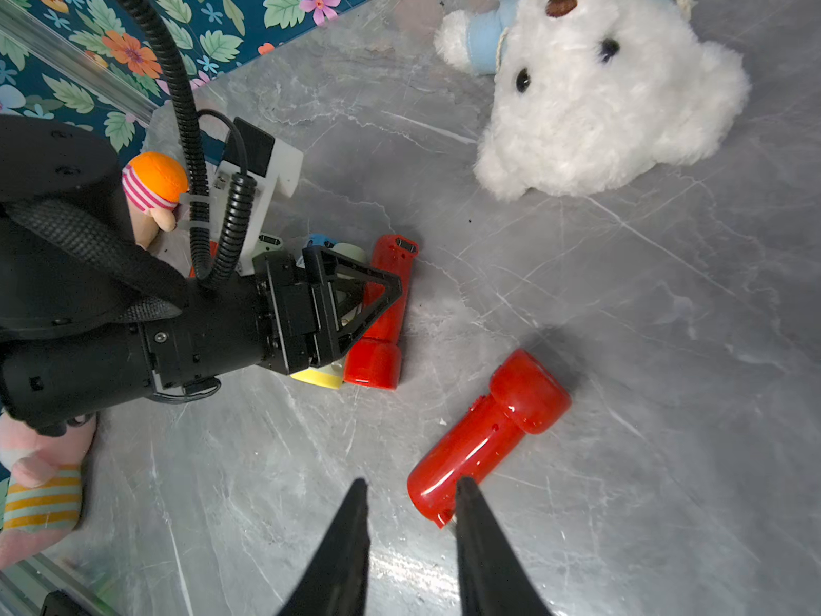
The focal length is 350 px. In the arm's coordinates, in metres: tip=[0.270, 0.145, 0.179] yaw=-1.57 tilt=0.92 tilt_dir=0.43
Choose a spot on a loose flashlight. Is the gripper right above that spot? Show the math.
Loose flashlight: pixel (481, 443)
Where the gripper would land: (523, 459)
Gap right in the image ~ -0.018 m
Gap up in the image ~ 0.011 m
Image right, in the arm's axes = (cos(yaw), sin(yaw)) = (cos(-1.57), sin(-1.57)) = (0.001, -1.000)
Image up, in the arm's axes = (-sin(yaw), cos(yaw)) = (1.000, 0.001)
Move = gap right * image right + gap up * image up = -0.018 * (0.001, -1.000) + 0.011 * (1.000, 0.001) = (0.011, 0.018) m
Target = tip + move = (0.270, 0.145) + (0.011, 0.018) = (0.281, 0.163) m
Distance to move = sqrt(0.011**2 + 0.018**2) = 0.021 m
Lined up (within 0.02 m)? 0.021 >= 0.02, so no
